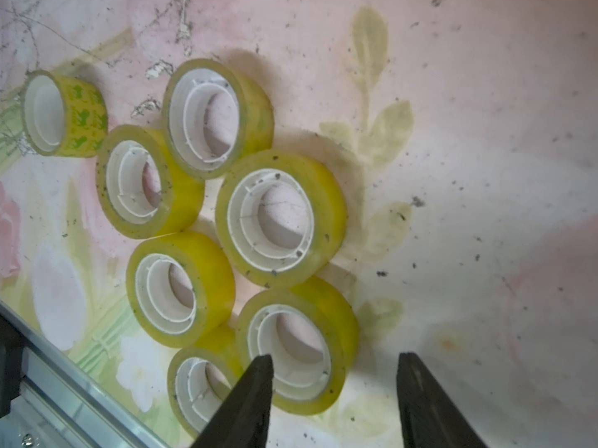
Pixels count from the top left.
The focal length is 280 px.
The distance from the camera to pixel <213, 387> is 154 mm.
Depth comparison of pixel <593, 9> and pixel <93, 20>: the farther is pixel <93, 20>.
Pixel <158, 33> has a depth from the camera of 138 mm.
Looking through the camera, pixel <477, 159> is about 85 mm away.
